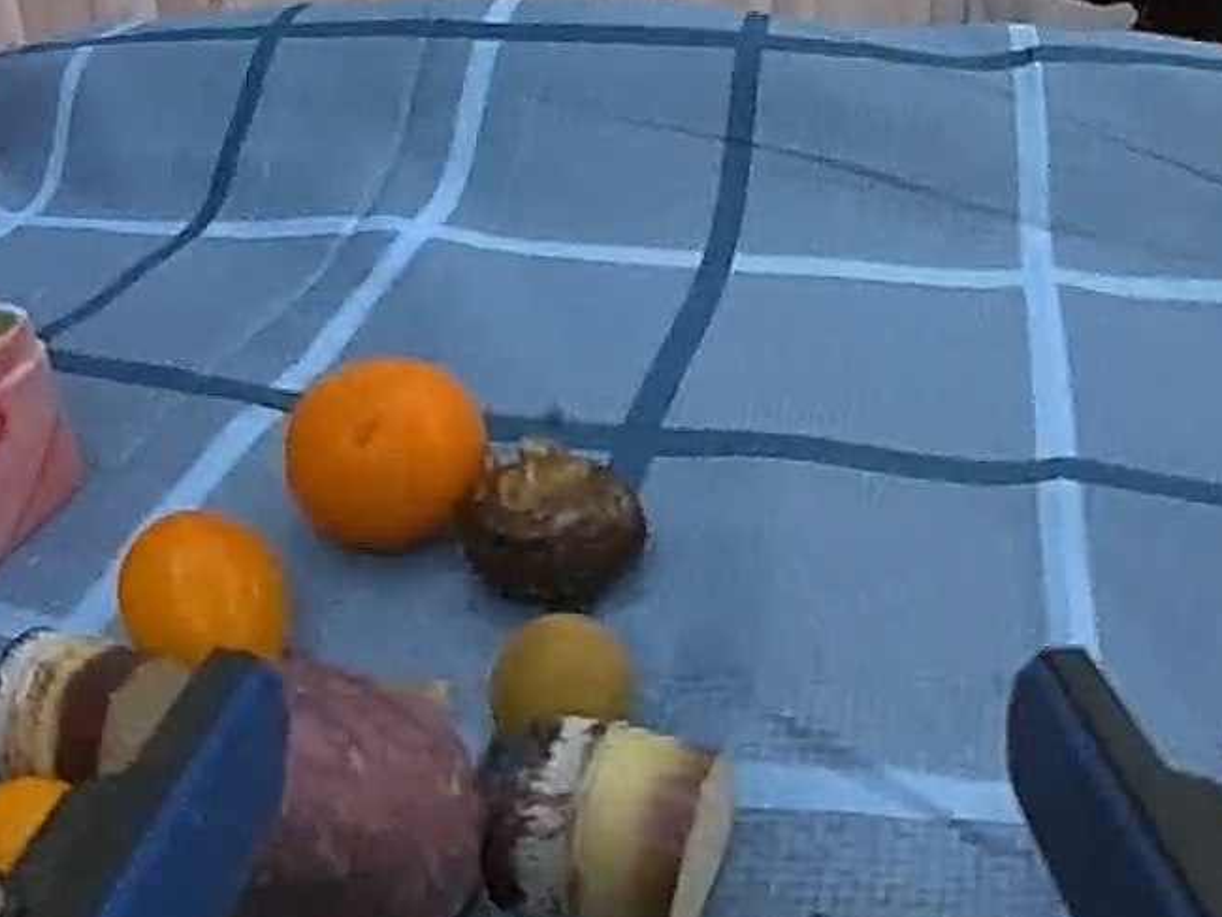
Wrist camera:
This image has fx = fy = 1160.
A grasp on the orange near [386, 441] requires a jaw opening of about 45 mm.
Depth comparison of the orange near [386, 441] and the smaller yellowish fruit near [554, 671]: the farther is the orange.
